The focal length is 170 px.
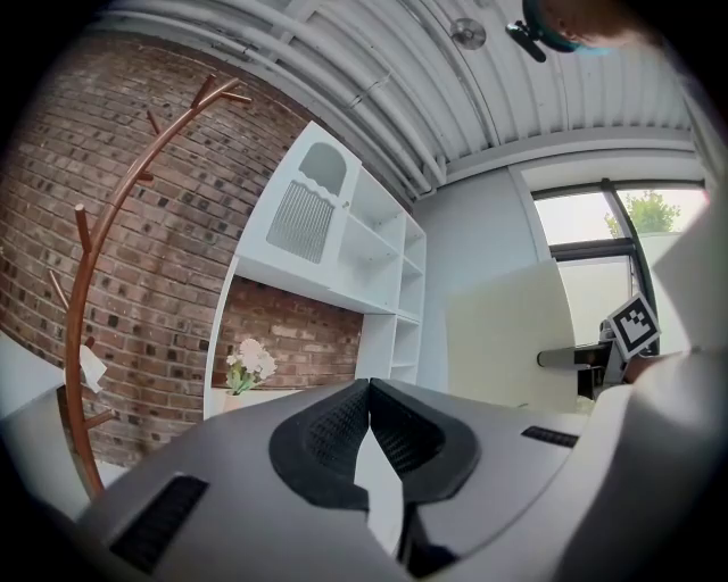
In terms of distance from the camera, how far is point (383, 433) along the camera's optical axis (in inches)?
3.41

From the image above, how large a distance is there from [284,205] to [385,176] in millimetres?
1343

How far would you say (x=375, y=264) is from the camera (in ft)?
3.281

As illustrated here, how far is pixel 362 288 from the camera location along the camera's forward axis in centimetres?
101.1

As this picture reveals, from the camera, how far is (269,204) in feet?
1.365

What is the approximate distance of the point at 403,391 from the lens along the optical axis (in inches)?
3.47

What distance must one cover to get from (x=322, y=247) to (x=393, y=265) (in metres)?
0.464

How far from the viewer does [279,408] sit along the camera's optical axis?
67 mm

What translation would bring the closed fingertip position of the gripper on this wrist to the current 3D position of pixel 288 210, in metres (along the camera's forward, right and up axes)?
(0.355, -0.243, 0.301)

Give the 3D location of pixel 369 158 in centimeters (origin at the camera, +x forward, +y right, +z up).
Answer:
(127.6, 2.4, 117.0)

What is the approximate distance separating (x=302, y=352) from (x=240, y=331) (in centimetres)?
30.3

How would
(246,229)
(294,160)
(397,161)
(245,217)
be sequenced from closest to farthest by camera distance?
(246,229)
(294,160)
(245,217)
(397,161)

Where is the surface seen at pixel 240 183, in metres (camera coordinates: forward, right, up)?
(0.596, -0.567, 0.493)

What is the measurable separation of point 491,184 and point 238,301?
1989 millimetres

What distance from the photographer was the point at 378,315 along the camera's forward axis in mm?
905

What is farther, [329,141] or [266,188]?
[329,141]

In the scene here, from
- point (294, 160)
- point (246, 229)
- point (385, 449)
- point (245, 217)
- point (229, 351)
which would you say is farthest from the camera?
point (245, 217)

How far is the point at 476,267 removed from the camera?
1.157 meters

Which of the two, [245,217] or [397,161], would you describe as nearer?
[245,217]

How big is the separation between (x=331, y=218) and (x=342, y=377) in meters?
0.850

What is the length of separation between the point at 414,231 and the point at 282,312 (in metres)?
0.961

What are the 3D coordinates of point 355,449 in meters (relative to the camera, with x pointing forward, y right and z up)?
(0.083, -0.007, -0.096)

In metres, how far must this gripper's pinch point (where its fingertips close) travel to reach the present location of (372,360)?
0.799

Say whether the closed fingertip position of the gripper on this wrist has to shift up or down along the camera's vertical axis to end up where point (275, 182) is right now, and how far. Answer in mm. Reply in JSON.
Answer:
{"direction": "up", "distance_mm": 383}

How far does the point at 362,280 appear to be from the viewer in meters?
1.014

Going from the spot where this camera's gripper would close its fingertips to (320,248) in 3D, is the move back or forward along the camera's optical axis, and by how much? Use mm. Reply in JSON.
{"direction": "forward", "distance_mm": 425}
